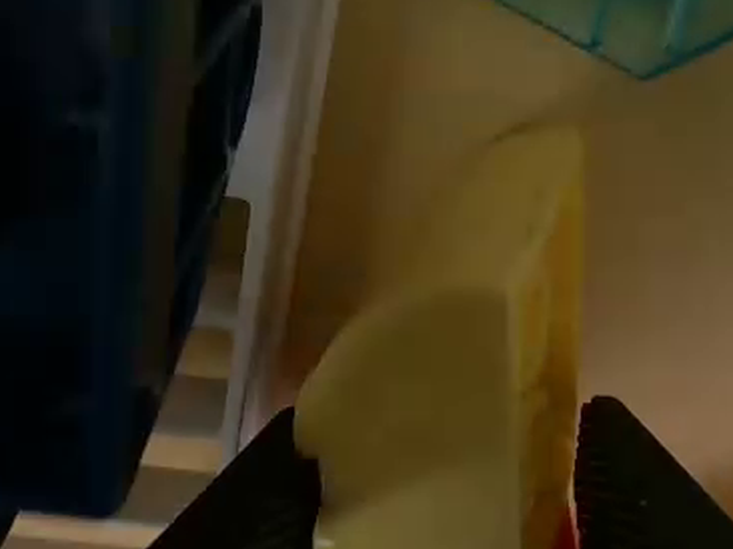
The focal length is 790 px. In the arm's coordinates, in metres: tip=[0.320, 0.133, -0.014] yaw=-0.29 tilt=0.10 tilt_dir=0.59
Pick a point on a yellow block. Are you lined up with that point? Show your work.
Yellow block: pixel (431, 443)
Where the gripper would land: (451, 445)
Error right in the picture ≈ -0.003 m
Error up in the picture ≈ 0.019 m
Picture right, in the arm's axes = (cos(yaw), sin(yaw)) = (cos(-0.29), sin(-0.29)) = (0.958, -0.286)
Picture up, in the arm's axes = (-sin(yaw), cos(yaw)) = (0.286, 0.958)
Move = error right × picture right + error up × picture up = -0.003 × (0.958, -0.286) + 0.019 × (0.286, 0.958) = (0.003, 0.019) m
Goal = tip + move = (0.320, 0.133) + (0.003, 0.019) = (0.323, 0.152) m
Distance to move = √(0.003² + 0.019²) = 0.019 m
Lined up (within 0.02 m)? 0.019 < 0.02, so yes
